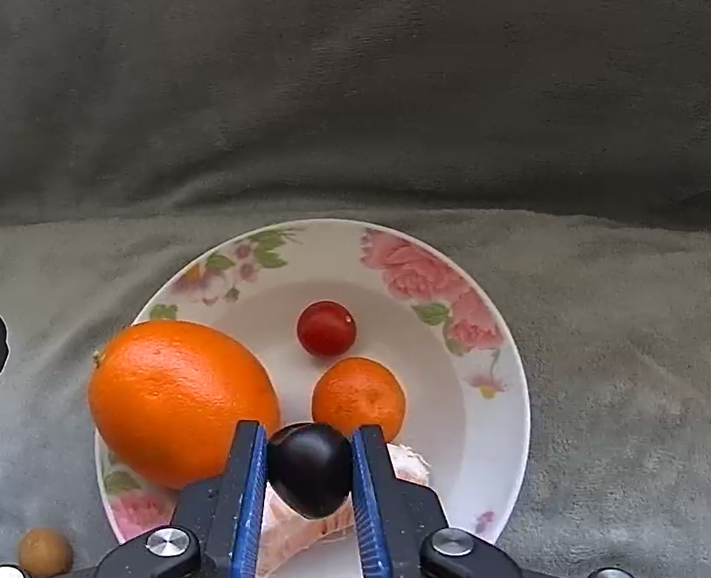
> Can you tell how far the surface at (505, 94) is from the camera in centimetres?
22.1
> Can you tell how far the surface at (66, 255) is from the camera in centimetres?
29.6
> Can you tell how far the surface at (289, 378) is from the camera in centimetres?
23.4
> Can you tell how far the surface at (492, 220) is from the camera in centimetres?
26.4
